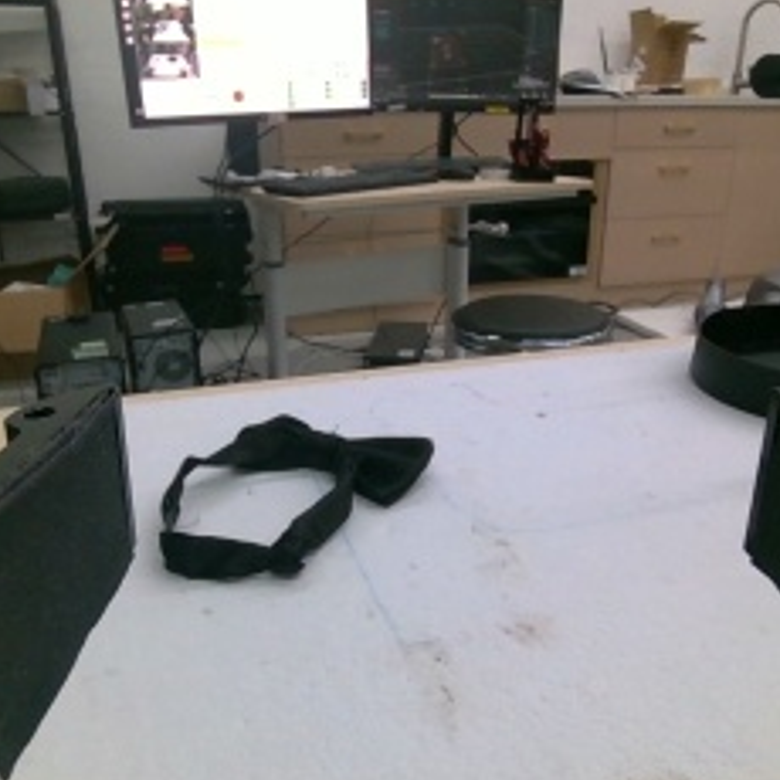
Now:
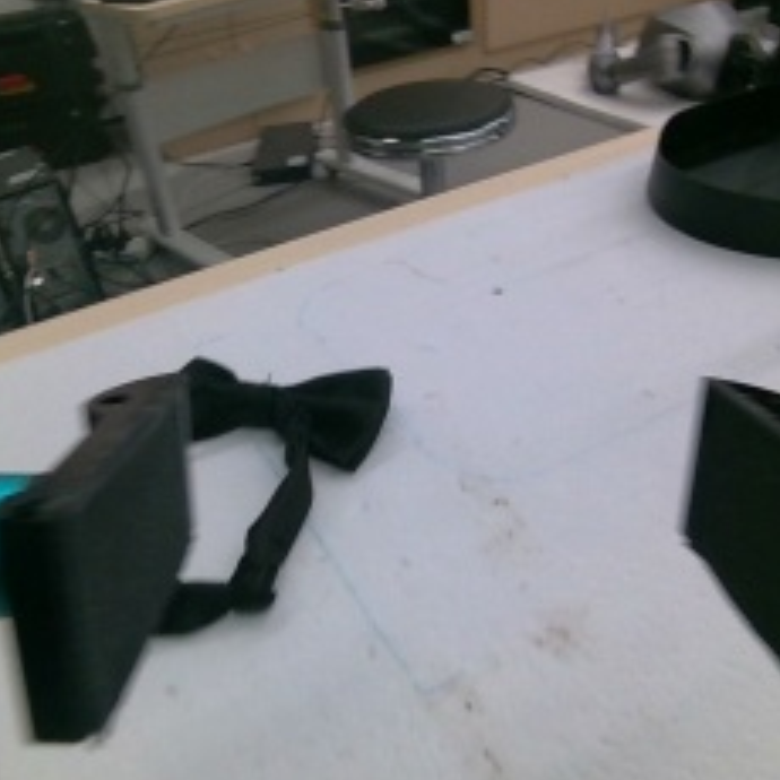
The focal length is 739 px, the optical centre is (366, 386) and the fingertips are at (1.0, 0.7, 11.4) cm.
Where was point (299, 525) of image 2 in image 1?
[334, 529]
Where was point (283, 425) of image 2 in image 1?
[338, 465]
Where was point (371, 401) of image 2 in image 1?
[413, 459]
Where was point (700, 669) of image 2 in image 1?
[637, 670]
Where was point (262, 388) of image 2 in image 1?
[330, 436]
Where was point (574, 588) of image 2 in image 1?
[547, 604]
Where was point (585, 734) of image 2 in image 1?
[528, 691]
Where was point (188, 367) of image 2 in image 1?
[273, 419]
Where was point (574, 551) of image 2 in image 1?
[555, 581]
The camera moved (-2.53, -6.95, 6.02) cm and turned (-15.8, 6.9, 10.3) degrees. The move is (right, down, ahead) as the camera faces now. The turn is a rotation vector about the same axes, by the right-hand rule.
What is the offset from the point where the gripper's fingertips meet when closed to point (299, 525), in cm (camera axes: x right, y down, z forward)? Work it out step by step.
Same point in image 1: (334, 529)
Lens distortion: small
With the camera's turn undone = (334, 529) rotated by (15.8, -6.9, -10.3) degrees = (253, 336)
Shift in y = 336 − 525 = -189 px
Pixels from centre = 336 − 386 = -50 px
Depth = (focal length × move down − pixels from centre × move ahead) / shift = (739 × (-6.95) − (-50) × 6.02) / (-189) = (-5136.05 − (-301)) / (-189) = -4835.05 / (-189) = 25.6 cm
Right of the camera = (x − centre x) × depth / focal length = (299 − 366) × 25.6 / 739 = -2.3 cm
Down from the camera = (y − centre y) × depth / focal length = (525 − 386) × 25.6 / 739 = 4.8 cm
Offset = (right, down, depth) − fingertips = (-2.3, 4.8, 25.6) − (1.0, 0.7, 11.4) = (-3.3, 4.1, 14.2) cm
Between the fingers? no
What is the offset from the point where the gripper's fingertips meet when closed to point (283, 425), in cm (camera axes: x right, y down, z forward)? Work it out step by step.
Same point in image 1: (338, 465)
Lens distortion: small
With the camera's turn undone = (338, 465) rotated by (15.8, -6.9, -10.3) degrees = (244, 272)
Shift in y = 272 − 425 = -153 px
Pixels from centre = 272 − 386 = -114 px
Depth = (focal length × move down − pixels from centre × move ahead) / shift = (739 × (-6.95) − (-114) × 6.02) / (-153) = (-5136.05 − (-686.28)) / (-153) = -4449.77 / (-153) = 29.1 cm
Right of the camera = (x − centre x) × depth / focal length = (283 − 366) × 29.1 / 739 = -3.3 cm
Down from the camera = (y − centre y) × depth / focal length = (425 − 386) × 29.1 / 739 = 1.5 cm
Offset = (right, down, depth) − fingertips = (-3.3, 1.5, 29.1) − (1.0, 0.7, 11.4) = (-4.3, 0.8, 17.7) cm
Between the fingers? no
